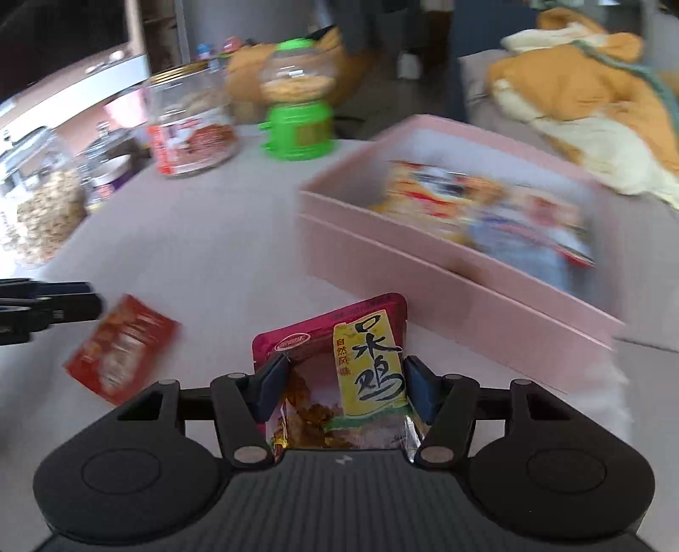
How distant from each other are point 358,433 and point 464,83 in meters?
1.526

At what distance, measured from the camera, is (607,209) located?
179 mm

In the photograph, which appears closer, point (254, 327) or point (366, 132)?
point (254, 327)

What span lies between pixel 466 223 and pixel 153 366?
22.0 cm

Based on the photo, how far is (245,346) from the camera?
0.611ft

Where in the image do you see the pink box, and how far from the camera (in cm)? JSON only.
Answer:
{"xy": [425, 272], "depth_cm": 16.1}

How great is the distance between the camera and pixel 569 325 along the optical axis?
129mm

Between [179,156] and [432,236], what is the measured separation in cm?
33.2

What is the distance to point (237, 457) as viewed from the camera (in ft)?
0.178

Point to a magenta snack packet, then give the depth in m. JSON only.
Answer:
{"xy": [340, 374], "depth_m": 0.121}

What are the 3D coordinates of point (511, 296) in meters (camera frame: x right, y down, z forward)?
(0.083, 0.005, 0.141)

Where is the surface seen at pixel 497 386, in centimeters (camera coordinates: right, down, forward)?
(8.9, 5.8, 16.2)

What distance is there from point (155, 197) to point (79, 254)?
0.385ft

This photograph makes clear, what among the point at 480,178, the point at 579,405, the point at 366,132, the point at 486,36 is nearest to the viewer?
the point at 579,405

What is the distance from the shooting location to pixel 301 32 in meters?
2.960

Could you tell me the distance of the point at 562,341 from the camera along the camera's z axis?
0.443ft

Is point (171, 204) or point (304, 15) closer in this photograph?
point (171, 204)

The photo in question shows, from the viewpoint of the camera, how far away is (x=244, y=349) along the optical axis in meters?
0.185

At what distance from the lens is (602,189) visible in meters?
0.198
